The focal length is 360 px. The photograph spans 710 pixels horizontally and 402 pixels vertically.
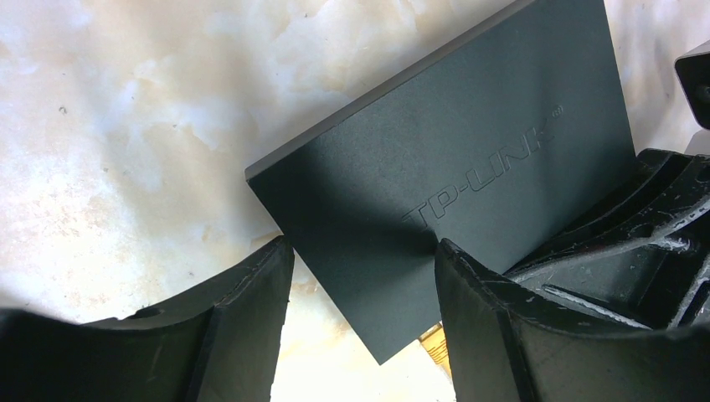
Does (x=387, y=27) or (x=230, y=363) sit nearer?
(x=230, y=363)

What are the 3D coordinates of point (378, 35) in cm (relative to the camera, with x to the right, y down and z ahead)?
(0.7, -6.8, 14.7)

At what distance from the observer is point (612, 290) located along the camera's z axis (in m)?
0.17

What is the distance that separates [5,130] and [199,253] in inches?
2.90

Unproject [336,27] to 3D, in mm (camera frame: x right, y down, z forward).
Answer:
(-9, -68, 141)

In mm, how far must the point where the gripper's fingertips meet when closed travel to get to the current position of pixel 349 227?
16

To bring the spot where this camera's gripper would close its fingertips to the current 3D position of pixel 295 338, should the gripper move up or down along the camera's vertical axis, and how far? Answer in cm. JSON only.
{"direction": "down", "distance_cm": 4.6}

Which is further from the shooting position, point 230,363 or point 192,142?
point 192,142

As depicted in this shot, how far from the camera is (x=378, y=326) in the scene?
15.3 centimetres

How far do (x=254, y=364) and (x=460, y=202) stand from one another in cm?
9.8

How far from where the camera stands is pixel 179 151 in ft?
0.44

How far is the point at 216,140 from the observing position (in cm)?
13.8

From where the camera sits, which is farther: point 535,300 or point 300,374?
point 300,374

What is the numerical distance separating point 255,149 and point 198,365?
9.4 centimetres

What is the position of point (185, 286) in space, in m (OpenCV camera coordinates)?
(-0.072, 0.035, 0.148)

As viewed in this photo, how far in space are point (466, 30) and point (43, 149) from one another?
169 mm

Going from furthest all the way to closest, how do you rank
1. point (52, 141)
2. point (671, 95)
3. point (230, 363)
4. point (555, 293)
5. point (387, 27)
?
point (671, 95) > point (555, 293) > point (387, 27) > point (52, 141) > point (230, 363)

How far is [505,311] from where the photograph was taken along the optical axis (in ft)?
0.25

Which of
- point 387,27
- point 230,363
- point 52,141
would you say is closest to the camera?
point 230,363

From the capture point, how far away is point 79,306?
0.450ft

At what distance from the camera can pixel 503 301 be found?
0.08m

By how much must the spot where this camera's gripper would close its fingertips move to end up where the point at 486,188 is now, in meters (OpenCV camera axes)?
(0.053, -0.024, 0.003)

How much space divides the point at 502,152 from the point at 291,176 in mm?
88

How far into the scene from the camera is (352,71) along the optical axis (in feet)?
0.48

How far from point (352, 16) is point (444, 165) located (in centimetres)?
6.9

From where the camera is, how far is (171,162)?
0.14 metres

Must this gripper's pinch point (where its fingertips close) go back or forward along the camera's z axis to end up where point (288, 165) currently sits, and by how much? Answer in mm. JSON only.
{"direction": "back", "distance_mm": 24}
